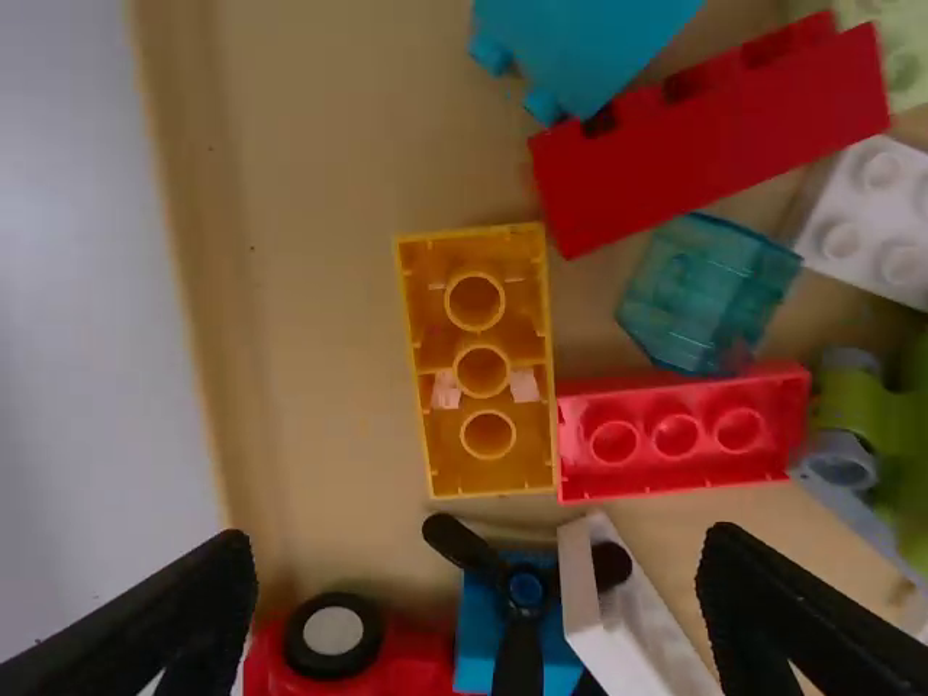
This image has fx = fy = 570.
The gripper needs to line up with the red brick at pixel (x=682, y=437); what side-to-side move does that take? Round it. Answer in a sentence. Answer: The left/right gap between the gripper fingers and the red brick at pixel (x=682, y=437) measures 6 centimeters right.
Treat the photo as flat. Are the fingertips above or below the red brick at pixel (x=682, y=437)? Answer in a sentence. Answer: In the photo, the fingertips are below the red brick at pixel (x=682, y=437).
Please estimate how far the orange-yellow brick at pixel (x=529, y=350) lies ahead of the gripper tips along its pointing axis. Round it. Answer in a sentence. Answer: In the gripper's forward direction, the gap from the tips to the orange-yellow brick at pixel (x=529, y=350) measures 5 centimeters.
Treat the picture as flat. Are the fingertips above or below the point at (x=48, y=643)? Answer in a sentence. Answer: In the picture, the fingertips are above the point at (x=48, y=643).
